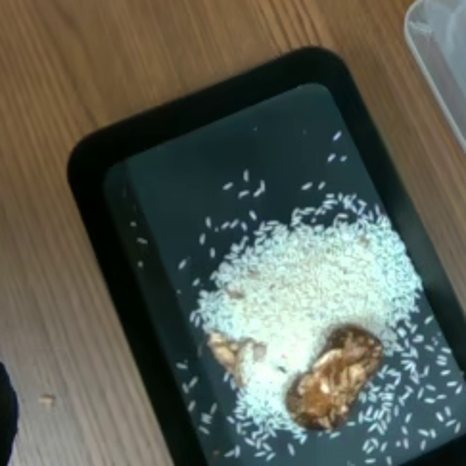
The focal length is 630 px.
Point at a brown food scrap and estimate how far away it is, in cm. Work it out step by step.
Pixel: (326, 388)
Edge pixels: (303, 424), (365, 332)
Span in the image = √((365 - 303)² + (424 - 332)²) = 111 px
Actual span ≈ 6.8 cm
Distance from the camera = focal length × actual span / span in the image = 630 × 6.8 / 111 = 38.6 cm
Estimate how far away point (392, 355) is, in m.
0.394
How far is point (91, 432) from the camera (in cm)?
38.3
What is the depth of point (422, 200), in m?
0.417
